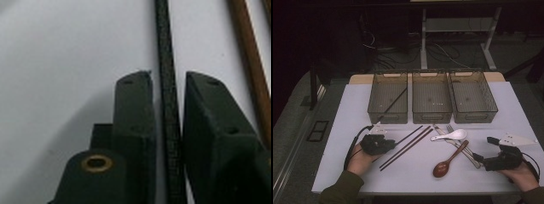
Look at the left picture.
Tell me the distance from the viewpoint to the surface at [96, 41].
That's 12.7 cm.
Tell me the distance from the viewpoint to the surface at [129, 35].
That's 12.9 cm.
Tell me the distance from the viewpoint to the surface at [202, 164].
That's 8.1 cm.
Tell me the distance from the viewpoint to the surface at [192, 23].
That's 13.4 cm.
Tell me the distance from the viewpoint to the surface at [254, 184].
That's 6.9 cm.
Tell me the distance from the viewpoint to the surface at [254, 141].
That's 7.2 cm.
